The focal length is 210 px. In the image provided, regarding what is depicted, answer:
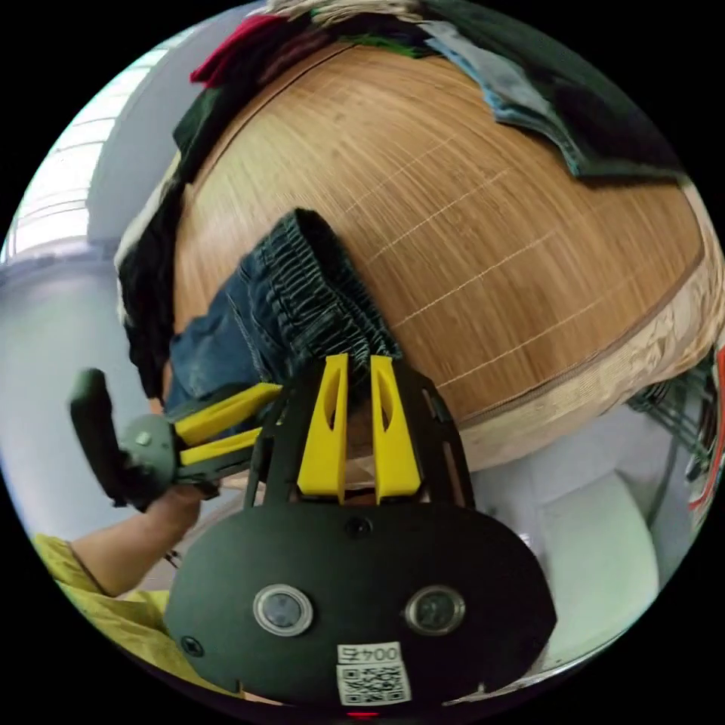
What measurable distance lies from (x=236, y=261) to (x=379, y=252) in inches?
8.81

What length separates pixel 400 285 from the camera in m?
0.154

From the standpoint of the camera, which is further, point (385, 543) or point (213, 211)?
point (213, 211)

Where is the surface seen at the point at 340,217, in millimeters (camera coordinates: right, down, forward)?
(-23, -140, 164)

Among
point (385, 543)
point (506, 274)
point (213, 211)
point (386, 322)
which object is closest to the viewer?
point (385, 543)

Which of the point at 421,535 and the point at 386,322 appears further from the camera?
the point at 386,322

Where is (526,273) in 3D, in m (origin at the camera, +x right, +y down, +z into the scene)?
(0.113, -0.067, 0.111)

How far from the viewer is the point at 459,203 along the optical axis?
12.0 centimetres

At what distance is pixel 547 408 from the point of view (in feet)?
0.397

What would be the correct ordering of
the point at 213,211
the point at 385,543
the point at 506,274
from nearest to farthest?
the point at 385,543, the point at 506,274, the point at 213,211

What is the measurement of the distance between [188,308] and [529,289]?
1.817 feet

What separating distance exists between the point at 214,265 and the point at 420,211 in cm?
33.2

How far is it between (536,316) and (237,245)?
13.99 inches

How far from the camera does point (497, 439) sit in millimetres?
142

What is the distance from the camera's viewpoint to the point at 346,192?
0.156 meters

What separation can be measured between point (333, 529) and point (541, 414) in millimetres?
163

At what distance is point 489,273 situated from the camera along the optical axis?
123mm

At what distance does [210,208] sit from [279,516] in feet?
1.609

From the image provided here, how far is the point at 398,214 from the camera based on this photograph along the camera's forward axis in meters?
0.142

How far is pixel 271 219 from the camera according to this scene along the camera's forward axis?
0.202 m

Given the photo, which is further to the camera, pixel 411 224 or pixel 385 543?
pixel 411 224

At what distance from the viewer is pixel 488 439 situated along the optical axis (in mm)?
145

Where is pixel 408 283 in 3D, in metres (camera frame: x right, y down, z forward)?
(0.033, -0.065, 0.151)
